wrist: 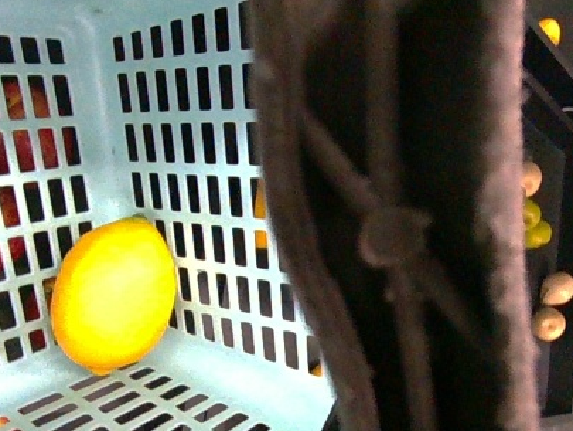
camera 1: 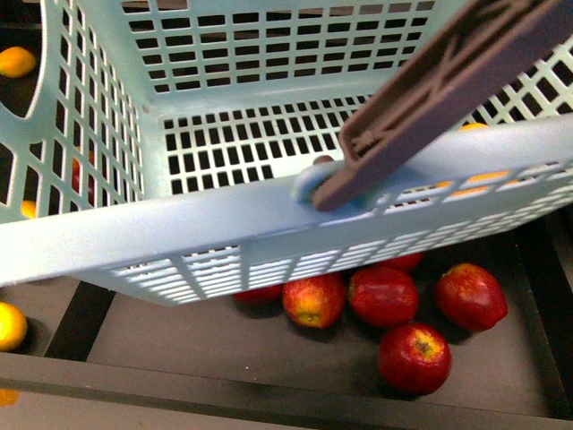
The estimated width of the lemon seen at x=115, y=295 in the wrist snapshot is 7.3 centimetres.
